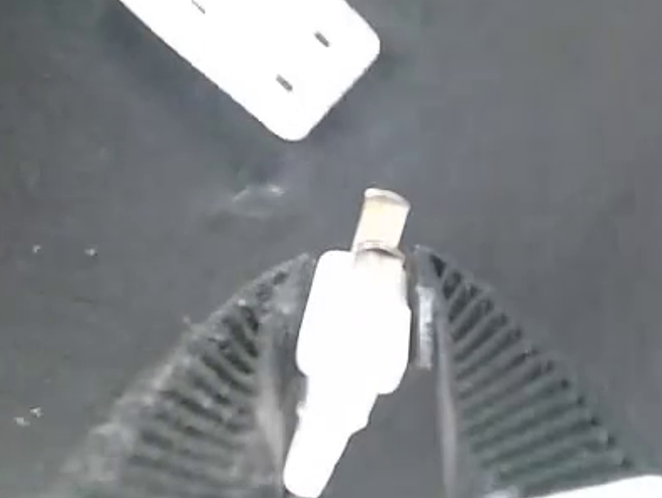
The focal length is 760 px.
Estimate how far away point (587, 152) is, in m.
0.201
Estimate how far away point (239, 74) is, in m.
0.152
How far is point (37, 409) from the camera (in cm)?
16.8
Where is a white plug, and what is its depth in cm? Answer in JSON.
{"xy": [358, 318], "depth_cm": 11.4}
